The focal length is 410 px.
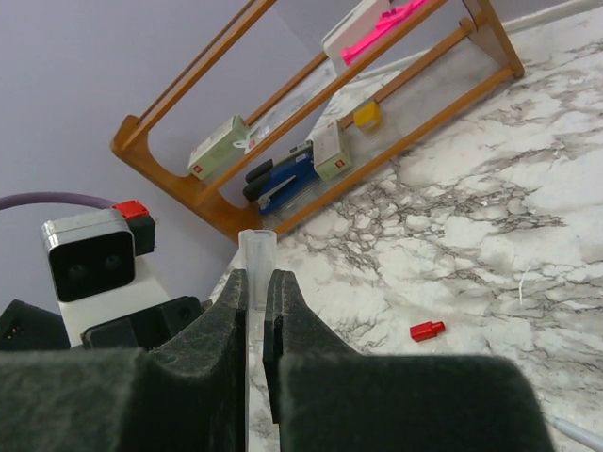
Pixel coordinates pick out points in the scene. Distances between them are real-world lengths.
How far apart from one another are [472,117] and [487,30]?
4.25 inches

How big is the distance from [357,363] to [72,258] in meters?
0.20

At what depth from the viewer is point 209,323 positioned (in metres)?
0.09

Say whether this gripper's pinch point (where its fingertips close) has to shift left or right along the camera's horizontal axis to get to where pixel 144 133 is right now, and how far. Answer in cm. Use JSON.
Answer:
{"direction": "left", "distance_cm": 21.2}

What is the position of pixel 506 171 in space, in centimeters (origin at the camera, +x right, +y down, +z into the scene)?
(23.3, -6.2, 47.3)

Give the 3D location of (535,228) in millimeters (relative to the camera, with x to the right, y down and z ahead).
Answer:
(230, 2, 410)

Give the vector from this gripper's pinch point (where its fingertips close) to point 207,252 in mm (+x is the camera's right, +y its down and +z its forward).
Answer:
(-174, 34, 659)

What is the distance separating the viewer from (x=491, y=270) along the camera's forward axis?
0.42 meters

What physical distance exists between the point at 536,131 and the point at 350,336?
12.63 inches

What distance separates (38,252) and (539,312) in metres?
0.69

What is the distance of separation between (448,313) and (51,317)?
35.3cm

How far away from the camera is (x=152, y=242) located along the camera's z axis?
23.2 cm

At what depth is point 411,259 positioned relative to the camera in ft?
1.62

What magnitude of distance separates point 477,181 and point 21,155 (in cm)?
66.0

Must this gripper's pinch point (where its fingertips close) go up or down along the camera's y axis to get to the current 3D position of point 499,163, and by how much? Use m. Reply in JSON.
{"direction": "up", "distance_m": 0.093}

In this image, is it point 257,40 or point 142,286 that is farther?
point 257,40

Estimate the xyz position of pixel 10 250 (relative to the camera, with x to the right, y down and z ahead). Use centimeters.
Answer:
(-45.4, 3.8, 61.3)

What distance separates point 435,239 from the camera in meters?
0.49

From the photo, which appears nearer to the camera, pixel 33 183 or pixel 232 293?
pixel 232 293

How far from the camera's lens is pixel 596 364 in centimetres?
31.3

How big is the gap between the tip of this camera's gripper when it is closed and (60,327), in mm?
192

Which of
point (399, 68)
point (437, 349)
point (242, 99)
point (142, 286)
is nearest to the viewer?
point (142, 286)

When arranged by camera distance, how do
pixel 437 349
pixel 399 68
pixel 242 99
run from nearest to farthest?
pixel 437 349 < pixel 399 68 < pixel 242 99

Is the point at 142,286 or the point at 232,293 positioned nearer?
the point at 232,293

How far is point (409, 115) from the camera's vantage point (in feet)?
2.19

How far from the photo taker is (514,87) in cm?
54.4

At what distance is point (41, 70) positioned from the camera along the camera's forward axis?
62.5cm
